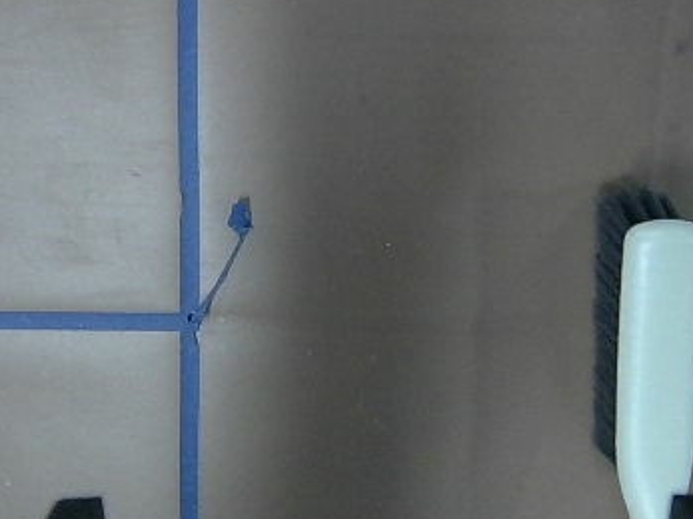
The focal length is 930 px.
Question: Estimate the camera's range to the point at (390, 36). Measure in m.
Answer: 0.450 m

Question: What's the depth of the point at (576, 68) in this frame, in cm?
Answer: 45.9 cm

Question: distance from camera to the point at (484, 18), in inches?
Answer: 17.7 in

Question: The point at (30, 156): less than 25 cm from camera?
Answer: no

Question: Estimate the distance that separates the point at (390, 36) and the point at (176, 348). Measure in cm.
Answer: 19.5 cm

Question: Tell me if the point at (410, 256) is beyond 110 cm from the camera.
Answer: no

